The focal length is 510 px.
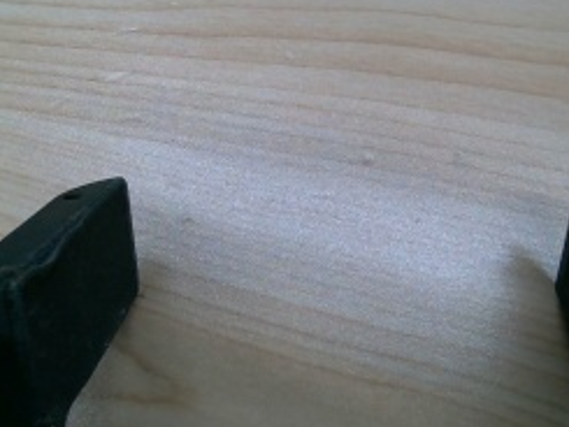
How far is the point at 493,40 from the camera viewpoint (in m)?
0.124

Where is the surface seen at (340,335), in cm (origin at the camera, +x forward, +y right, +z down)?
(9.7, 1.1, 2.3)

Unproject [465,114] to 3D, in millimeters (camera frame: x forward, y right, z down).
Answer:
(116, 43, -23)

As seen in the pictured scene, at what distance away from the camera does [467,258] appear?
10.2 cm

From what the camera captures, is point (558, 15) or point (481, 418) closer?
point (481, 418)

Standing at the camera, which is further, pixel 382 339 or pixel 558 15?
pixel 558 15

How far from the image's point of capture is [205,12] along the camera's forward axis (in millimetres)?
131

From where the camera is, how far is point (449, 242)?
0.103 meters

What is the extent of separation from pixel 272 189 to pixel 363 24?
5.3cm

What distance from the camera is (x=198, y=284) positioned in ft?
0.335

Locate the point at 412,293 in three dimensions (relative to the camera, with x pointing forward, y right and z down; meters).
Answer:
(0.100, 0.025, 0.016)

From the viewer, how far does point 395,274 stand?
0.332 ft

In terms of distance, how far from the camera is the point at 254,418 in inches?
3.61

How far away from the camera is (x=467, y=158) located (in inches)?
4.37

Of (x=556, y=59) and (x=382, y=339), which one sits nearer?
(x=382, y=339)

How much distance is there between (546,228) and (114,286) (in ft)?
0.280

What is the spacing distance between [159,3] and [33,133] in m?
0.047

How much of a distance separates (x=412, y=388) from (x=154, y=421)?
0.047 meters

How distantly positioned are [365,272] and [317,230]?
0.013 m

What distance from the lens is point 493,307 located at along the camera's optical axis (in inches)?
3.85

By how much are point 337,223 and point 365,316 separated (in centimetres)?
2.0
